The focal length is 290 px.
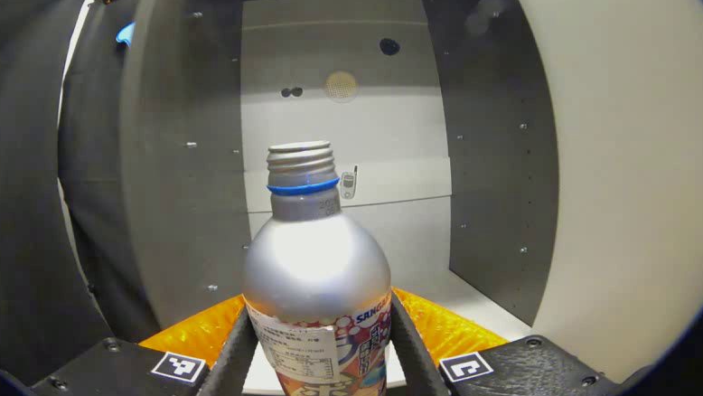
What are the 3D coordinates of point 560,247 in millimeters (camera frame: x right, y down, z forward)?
(205, 61, 226)

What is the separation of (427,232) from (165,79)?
449mm

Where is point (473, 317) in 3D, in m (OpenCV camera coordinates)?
(0.165, 0.187, 0.337)

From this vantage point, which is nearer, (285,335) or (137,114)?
(285,335)

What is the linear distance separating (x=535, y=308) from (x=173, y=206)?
38.8cm

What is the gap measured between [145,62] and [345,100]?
0.337 meters

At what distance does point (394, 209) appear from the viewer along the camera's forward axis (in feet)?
1.539

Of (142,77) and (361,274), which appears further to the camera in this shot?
(142,77)

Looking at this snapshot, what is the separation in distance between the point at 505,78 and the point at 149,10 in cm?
36.5

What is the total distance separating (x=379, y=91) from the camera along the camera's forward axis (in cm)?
44.7

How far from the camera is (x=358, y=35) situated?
43.2 cm

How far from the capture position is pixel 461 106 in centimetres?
39.9

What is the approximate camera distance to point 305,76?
432 millimetres

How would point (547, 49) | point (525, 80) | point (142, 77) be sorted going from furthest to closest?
point (525, 80)
point (547, 49)
point (142, 77)

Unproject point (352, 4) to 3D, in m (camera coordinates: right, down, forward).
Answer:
(0.010, -0.404, 0.422)

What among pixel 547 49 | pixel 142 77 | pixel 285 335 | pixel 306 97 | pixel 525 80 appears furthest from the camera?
pixel 306 97

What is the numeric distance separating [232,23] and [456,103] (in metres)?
0.386

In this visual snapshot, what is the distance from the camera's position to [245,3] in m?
0.393

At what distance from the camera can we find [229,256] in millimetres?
337

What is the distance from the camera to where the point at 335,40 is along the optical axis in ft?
1.409

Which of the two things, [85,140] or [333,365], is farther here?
[85,140]

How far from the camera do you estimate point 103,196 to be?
0.531 meters

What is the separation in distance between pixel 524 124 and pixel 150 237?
1.201 feet
